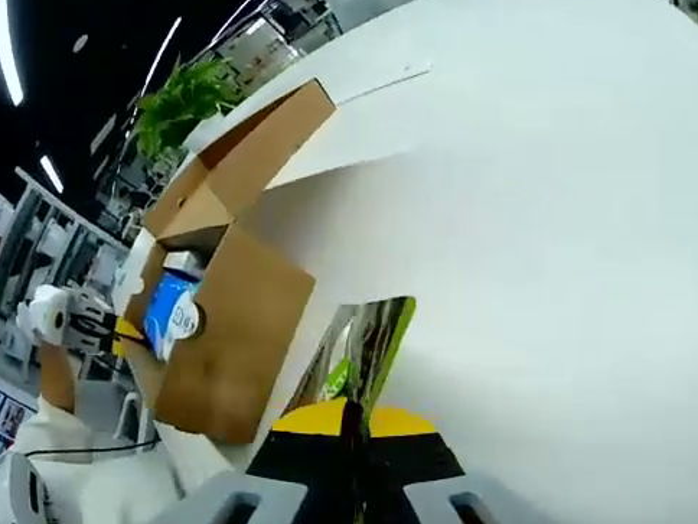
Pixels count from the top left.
<question>Is it the open box at pixel x=225, y=316 or the white table at pixel x=579, y=202 that's farther from the camera? Format: JSON</question>
<answer>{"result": "open box"}</answer>
<question>which one is more distant the surface at x=107, y=163 or the surface at x=191, y=432
Format: JSON</question>
<answer>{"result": "surface at x=107, y=163"}</answer>
<question>I need the actual distance from the white table at pixel x=579, y=202 to the open box at pixel x=225, y=316, not the on-screen one. Use feet. Format: JSON</question>
<answer>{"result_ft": 0.8}</answer>
<question>Check whether the distance from the camera to the surface at x=305, y=16 is below 28 feet. Format: JSON</question>
<answer>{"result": true}</answer>
<question>How far does the camera sit from the surface at x=261, y=475 in feet? Format: JSON</question>
<answer>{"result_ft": 0.2}</answer>
<question>how far away is the surface at x=113, y=178 from the camera in this shot
Use feet. Format: JSON</question>
<answer>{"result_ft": 13.6}</answer>
